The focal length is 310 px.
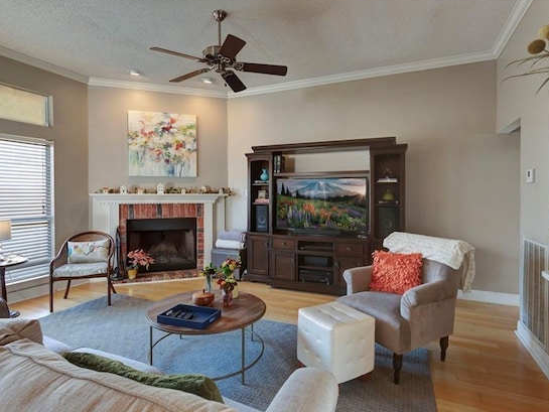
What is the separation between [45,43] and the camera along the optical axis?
11.9 feet

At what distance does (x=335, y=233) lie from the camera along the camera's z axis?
443 centimetres

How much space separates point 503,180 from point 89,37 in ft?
16.9

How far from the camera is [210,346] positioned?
9.11ft

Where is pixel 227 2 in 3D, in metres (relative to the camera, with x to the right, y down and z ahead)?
(-0.43, -1.85, 2.86)

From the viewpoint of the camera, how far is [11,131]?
12.8 ft

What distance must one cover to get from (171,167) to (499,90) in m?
4.62

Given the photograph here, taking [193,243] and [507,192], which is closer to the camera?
[507,192]

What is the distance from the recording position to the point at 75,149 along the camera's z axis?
4.60m

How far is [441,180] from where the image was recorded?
4170 millimetres

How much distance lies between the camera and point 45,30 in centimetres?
333

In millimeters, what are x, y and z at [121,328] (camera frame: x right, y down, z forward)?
(-1555, 1248, 3137)

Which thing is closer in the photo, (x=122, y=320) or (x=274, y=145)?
(x=122, y=320)

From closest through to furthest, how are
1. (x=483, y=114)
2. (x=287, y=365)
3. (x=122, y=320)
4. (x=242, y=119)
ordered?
1. (x=287, y=365)
2. (x=122, y=320)
3. (x=483, y=114)
4. (x=242, y=119)

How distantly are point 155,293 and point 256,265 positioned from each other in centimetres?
147

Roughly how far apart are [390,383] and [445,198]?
8.90 ft

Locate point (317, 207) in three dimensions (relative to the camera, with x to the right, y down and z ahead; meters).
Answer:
(0.62, 0.02, 4.55)

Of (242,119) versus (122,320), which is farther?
(242,119)

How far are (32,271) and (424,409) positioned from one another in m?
4.77

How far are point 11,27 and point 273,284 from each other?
14.1 ft

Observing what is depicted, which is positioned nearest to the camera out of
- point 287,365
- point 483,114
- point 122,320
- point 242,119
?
point 287,365

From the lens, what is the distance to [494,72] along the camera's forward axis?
3913 millimetres

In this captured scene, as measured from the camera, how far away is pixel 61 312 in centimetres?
354
